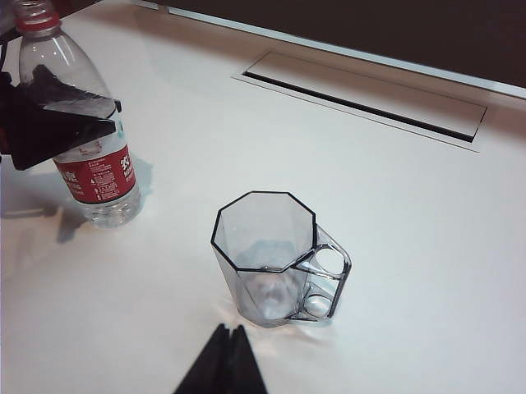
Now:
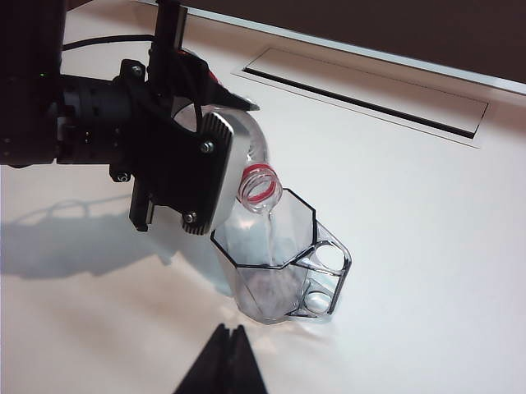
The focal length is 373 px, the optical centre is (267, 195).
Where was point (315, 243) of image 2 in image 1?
[315, 246]
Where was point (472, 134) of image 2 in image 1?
[472, 137]
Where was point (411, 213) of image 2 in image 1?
[411, 217]
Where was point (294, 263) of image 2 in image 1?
[294, 266]
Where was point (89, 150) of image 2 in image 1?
moved
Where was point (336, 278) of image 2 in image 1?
[336, 282]
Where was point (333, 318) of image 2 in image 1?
[333, 322]
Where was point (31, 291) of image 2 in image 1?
[32, 294]
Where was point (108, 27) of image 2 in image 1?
[108, 30]
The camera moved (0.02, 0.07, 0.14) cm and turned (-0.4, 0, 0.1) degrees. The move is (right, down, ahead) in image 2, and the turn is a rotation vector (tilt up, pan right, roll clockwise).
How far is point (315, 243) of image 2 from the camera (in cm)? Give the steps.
Same point in image 1: (315, 246)
Lens distortion: small
With the camera's turn undone = (315, 246) rotated by (0.4, 0, -0.1) degrees = (315, 243)
Parallax in x = 315 - 315 = 0 px, too small to triangulate
Depth ~ 27.9 cm
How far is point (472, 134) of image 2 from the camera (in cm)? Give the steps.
Same point in image 1: (472, 137)
Lens distortion: small
With the camera's turn undone = (472, 137) rotated by (0.4, 0, -0.1) degrees = (472, 134)
Parallax in x = 472 - 472 = 0 px, too small to triangulate
Depth ~ 50.3 cm
